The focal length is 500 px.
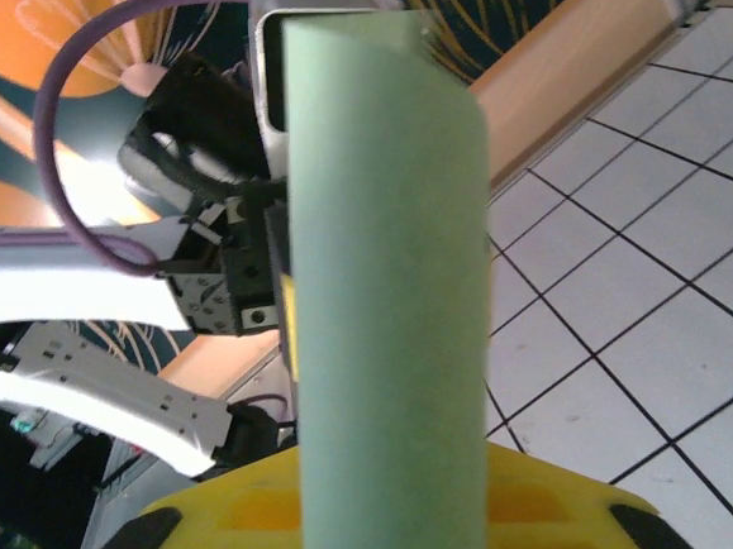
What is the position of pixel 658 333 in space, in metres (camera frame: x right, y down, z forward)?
(0.245, 0.049, 0.411)

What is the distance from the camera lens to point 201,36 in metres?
0.599

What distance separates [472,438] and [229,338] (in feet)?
2.698

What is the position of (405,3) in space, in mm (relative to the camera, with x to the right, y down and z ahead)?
(50, -347, 632)

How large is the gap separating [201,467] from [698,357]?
43.9 cm

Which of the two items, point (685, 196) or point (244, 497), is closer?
point (244, 497)

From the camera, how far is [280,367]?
2.644 feet

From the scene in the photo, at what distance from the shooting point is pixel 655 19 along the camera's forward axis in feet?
2.275

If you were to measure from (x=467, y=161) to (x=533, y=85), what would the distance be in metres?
0.753

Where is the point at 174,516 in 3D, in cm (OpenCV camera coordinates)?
(-2.4, 3.1, 6.4)

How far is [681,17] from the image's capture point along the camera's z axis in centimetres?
67.9

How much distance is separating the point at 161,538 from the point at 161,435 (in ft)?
1.443

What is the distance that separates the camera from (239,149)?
0.244 metres

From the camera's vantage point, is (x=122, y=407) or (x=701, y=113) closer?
(x=122, y=407)

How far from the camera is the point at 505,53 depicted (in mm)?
684

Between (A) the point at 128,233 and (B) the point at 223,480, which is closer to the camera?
(B) the point at 223,480

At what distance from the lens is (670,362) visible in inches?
15.32

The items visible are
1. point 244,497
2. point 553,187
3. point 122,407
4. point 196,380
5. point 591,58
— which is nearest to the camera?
point 244,497

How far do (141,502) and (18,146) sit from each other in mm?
526

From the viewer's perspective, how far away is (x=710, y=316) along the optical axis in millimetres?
388

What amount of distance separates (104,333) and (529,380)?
25.36 inches

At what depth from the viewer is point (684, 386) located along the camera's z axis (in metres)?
0.371

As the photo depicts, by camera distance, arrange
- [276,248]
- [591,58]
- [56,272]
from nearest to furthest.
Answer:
1. [276,248]
2. [56,272]
3. [591,58]
